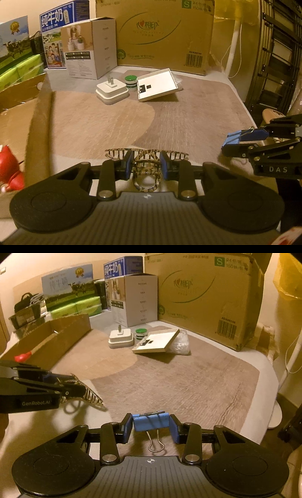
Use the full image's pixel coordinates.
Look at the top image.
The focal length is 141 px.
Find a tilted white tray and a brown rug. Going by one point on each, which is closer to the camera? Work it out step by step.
Tilted white tray: at (157, 84), depth ≈ 31.7 cm
Brown rug: at (188, 116), depth ≈ 27.1 cm
Depths: 27.1 < 31.7
Closer to the camera: brown rug
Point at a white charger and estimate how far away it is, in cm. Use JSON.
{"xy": [112, 91], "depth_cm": 28.5}
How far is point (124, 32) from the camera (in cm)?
40.4
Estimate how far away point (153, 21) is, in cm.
35.9
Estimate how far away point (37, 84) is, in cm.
29.3
